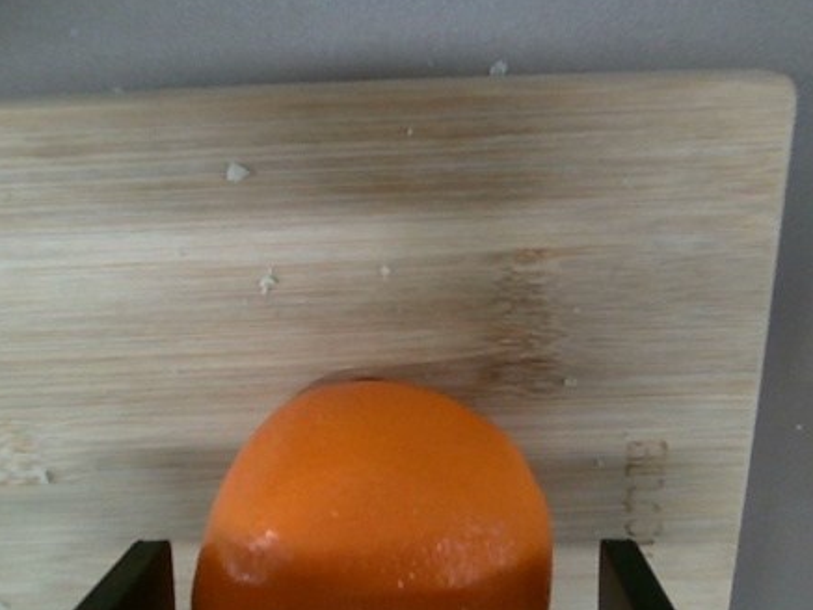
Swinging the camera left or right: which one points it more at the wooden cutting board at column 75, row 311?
Left.
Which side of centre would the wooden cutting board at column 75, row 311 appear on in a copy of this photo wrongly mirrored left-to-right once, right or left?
Right.
